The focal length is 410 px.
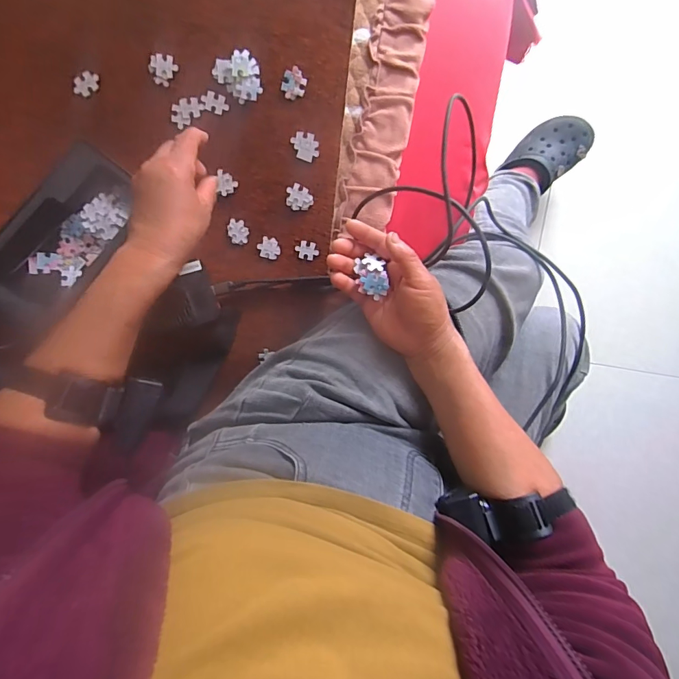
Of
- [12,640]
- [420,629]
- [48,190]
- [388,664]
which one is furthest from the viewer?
[48,190]

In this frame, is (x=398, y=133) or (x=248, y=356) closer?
(x=398, y=133)

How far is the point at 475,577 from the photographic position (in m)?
0.27

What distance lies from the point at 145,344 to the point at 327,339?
0.678 feet

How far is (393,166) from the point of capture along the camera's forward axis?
18.47 inches

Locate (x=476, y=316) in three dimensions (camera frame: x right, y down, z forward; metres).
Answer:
(0.150, -0.025, 0.455)

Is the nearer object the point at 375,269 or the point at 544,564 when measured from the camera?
the point at 544,564

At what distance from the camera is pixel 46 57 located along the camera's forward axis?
434mm

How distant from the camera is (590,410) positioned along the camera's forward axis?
0.95 metres

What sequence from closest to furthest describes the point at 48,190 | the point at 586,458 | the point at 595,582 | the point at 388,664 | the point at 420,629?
1. the point at 388,664
2. the point at 420,629
3. the point at 595,582
4. the point at 48,190
5. the point at 586,458

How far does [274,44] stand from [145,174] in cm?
20.1

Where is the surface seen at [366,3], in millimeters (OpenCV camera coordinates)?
(30, -369, 455)

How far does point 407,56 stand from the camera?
0.46 metres

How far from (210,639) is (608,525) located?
113.7 cm

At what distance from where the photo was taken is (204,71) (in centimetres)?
43.6

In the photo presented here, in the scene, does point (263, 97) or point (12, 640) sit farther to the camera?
point (263, 97)

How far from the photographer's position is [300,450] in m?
0.36

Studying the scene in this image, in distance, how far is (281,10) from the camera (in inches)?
16.38

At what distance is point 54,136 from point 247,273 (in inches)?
9.92

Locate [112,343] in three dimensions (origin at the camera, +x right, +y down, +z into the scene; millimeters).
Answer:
(-192, 3, 351)

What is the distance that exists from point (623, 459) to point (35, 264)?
1.16 m

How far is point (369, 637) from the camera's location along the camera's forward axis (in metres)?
0.22

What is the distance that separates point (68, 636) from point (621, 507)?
3.816 feet
